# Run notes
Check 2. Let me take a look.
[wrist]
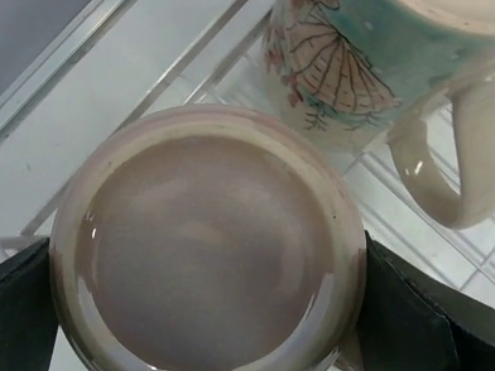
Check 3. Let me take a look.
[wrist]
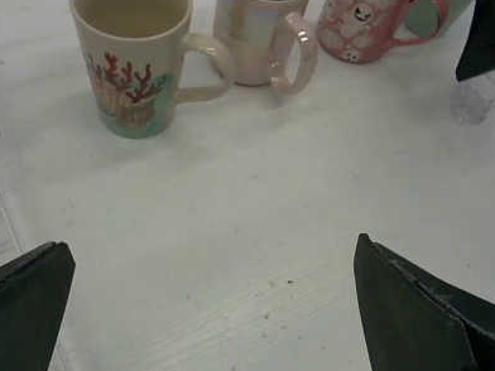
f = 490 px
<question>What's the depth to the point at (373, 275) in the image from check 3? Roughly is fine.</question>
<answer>13 cm</answer>
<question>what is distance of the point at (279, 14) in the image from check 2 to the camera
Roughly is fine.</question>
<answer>20 cm</answer>
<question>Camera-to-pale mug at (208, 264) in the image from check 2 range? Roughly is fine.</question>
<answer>13 cm</answer>
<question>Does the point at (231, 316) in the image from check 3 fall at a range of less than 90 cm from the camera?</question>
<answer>Yes</answer>
